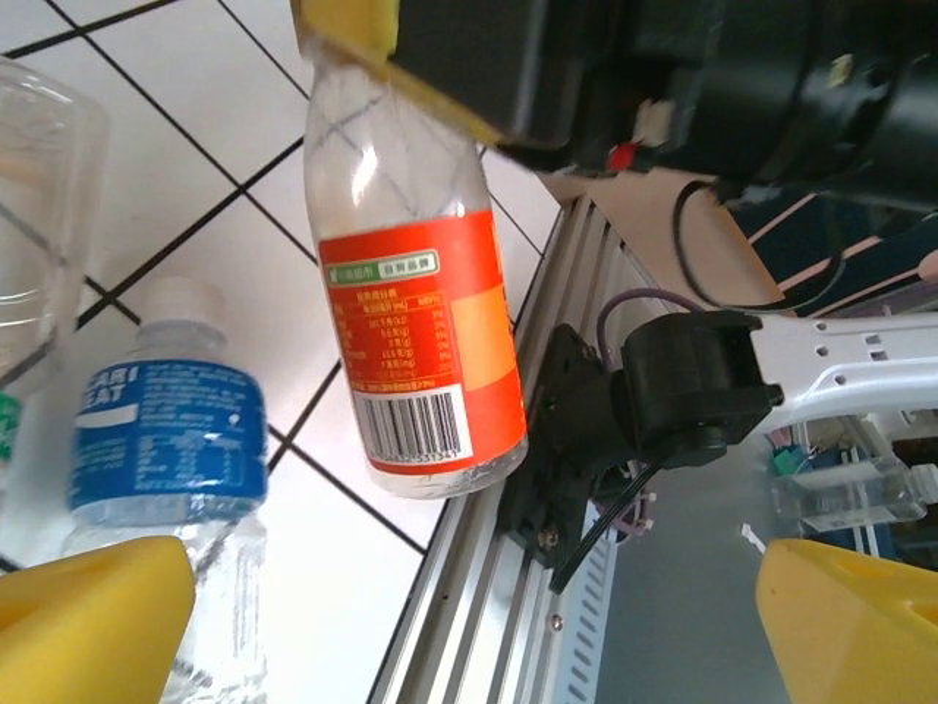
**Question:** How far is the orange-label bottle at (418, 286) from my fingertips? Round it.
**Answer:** 0.09 metres

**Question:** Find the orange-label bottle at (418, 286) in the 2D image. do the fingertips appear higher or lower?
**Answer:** lower

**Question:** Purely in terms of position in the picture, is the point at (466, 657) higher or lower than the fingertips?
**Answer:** lower

